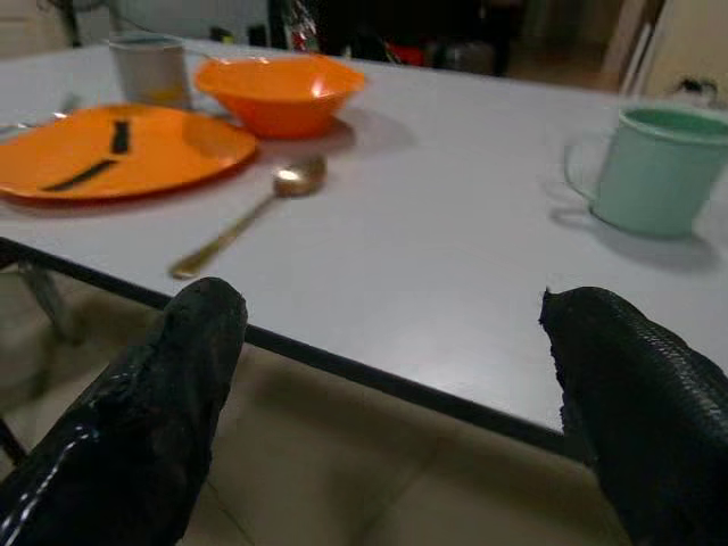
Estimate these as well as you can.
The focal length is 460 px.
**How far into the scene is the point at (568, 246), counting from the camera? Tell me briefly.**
The estimated depth of the point at (568, 246) from the camera is 33.8 cm.

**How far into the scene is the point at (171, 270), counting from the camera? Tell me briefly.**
The estimated depth of the point at (171, 270) from the camera is 30.8 cm.

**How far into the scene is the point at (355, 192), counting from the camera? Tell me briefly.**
The estimated depth of the point at (355, 192) from the camera is 40.2 cm.

